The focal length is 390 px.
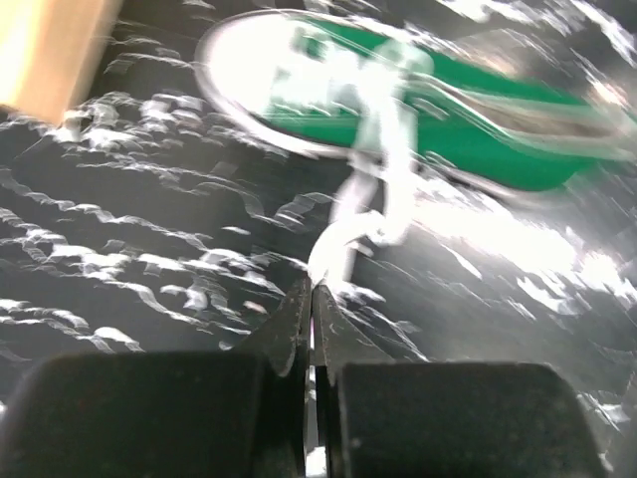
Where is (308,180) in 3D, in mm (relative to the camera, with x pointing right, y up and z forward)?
(-9, 45, 285)

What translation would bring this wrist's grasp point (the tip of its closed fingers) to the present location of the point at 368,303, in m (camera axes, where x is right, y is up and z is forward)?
(0.036, -0.024, 0.127)

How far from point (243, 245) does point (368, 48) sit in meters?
0.160

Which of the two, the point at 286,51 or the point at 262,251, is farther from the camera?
the point at 262,251

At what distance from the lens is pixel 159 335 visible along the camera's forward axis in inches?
11.86

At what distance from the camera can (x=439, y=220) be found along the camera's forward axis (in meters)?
0.269

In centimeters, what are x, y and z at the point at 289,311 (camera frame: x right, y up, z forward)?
(-0.9, -1.9, 10.9)

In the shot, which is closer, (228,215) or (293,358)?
(293,358)

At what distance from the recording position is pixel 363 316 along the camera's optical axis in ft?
0.904

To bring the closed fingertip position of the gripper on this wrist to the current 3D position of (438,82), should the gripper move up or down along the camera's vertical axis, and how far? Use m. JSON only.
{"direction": "up", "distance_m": 0.103}

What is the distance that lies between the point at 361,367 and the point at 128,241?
0.314m

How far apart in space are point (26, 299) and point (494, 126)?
37.6cm

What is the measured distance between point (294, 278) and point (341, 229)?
50 mm

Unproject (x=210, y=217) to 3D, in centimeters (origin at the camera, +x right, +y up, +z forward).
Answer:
(-8.4, 1.9, 29.7)

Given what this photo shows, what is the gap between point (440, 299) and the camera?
268 mm

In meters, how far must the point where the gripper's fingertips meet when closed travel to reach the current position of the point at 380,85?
0.126

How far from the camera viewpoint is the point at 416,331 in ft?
0.886

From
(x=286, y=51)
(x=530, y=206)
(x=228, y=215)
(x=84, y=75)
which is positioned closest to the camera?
(x=286, y=51)

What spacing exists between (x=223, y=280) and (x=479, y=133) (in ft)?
0.658

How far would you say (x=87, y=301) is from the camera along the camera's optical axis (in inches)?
12.29

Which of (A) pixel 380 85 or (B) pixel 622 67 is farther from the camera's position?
(B) pixel 622 67

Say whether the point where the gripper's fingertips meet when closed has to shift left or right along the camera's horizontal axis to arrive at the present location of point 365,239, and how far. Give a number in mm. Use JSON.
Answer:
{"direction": "right", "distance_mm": 35}

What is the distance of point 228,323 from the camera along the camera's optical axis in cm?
29.2

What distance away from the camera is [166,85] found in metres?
0.306

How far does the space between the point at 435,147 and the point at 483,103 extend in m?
0.034

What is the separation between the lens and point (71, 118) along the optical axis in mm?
319

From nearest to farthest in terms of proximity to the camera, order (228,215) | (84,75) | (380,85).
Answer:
(380,85) → (228,215) → (84,75)
